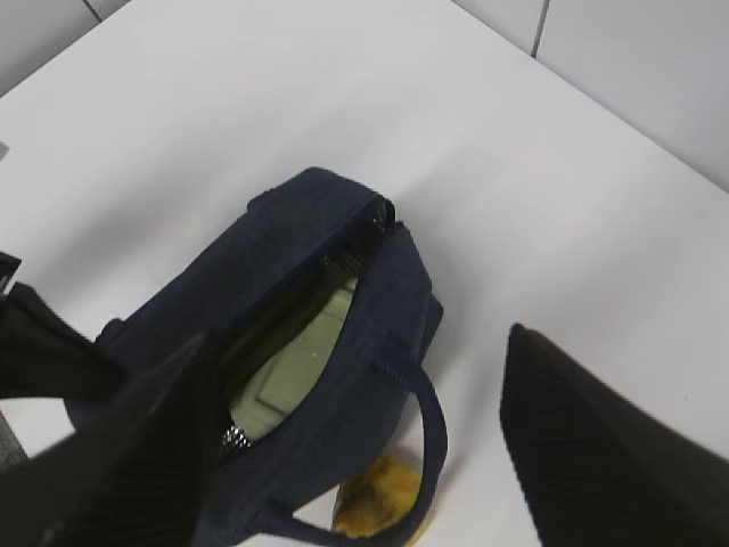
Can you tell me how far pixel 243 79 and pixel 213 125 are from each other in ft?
0.208

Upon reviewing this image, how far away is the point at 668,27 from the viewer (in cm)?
41.3

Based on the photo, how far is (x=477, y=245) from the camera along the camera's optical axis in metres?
0.500

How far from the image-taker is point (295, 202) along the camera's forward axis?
0.336 meters

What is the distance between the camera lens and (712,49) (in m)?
0.396

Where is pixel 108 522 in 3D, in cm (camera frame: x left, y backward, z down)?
(3.2, -7.0, 3.3)

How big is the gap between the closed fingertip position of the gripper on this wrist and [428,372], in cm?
35.9

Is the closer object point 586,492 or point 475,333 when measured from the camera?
point 586,492

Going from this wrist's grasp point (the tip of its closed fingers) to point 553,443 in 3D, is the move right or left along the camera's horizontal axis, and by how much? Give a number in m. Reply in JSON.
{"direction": "right", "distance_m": 0.032}

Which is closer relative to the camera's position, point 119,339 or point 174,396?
point 174,396

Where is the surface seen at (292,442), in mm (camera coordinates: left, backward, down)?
(41, -305, 103)

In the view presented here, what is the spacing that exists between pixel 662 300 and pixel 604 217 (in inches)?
3.30

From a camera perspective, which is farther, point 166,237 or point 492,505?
point 166,237

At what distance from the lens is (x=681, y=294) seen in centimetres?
45.6

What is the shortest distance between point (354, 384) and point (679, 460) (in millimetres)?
256

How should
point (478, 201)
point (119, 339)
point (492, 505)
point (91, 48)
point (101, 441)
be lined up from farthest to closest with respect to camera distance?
point (91, 48)
point (478, 201)
point (492, 505)
point (119, 339)
point (101, 441)

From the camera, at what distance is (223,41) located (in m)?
0.638

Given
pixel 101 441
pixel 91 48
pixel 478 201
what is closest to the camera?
pixel 101 441

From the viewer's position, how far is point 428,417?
33.4 cm

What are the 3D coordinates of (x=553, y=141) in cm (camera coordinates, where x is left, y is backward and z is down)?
(-17.3, -52.4, -10.3)

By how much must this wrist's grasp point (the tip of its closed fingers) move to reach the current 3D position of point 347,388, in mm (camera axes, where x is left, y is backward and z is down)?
(10, -196, 51)

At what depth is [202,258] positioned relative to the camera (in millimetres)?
325

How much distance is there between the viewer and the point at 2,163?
24.66 inches

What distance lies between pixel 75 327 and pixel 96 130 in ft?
0.735

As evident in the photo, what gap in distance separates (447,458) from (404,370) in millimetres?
155

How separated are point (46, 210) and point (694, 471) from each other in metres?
0.650

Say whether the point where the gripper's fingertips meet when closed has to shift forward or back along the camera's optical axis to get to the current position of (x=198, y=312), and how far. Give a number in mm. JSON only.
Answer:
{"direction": "forward", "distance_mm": 193}
